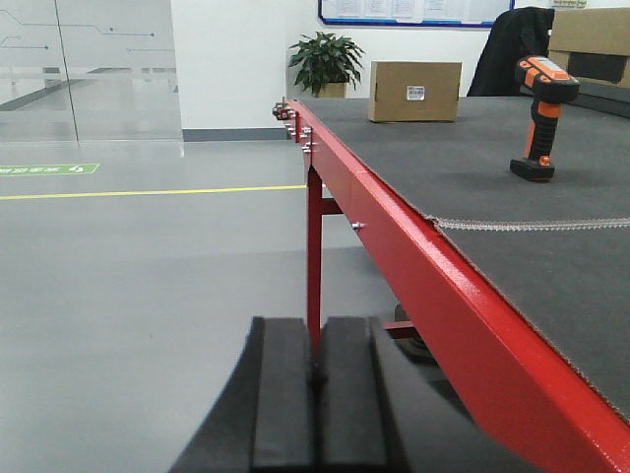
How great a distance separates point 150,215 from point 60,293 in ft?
2.734

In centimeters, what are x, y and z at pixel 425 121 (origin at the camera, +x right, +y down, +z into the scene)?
(23.6, -20.5, 103.7)

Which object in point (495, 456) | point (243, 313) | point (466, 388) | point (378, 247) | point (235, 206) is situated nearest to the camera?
point (495, 456)

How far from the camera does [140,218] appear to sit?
2.625 metres

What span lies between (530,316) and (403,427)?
356 mm

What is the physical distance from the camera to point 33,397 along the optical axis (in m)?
1.362

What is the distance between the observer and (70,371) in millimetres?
1469

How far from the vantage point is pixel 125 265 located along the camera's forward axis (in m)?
2.104

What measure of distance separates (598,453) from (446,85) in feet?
2.906

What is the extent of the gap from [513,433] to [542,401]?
0.052 metres

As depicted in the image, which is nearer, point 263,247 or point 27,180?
point 263,247

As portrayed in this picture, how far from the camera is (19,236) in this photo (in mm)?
2381

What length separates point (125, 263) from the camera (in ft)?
6.966

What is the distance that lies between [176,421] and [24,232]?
1620mm

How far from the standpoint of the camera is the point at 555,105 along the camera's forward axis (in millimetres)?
761

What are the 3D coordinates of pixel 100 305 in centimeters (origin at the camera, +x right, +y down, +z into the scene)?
(-78.2, 32.2, 180.2)

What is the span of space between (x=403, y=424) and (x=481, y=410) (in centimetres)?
36.4

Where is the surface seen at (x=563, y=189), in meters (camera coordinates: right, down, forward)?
(0.379, -0.043, 0.749)

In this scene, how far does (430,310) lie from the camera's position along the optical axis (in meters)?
0.494

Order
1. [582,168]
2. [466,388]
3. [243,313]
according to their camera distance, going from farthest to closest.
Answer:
[243,313]
[582,168]
[466,388]

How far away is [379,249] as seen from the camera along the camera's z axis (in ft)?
2.167

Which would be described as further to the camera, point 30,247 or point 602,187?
point 30,247

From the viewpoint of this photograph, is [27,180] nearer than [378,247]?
No
